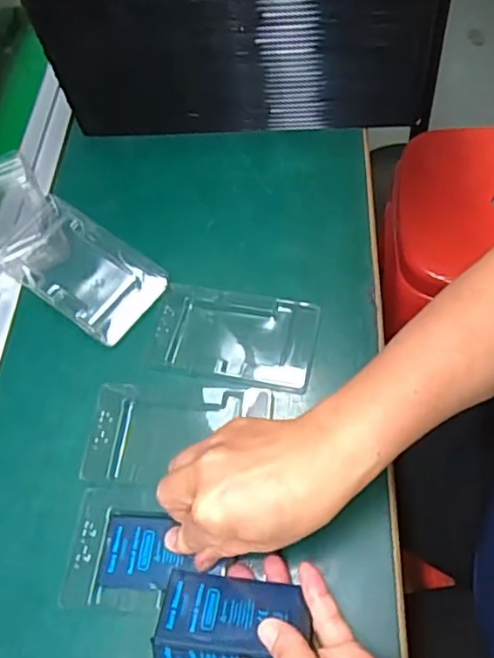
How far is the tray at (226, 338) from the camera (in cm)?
47.6
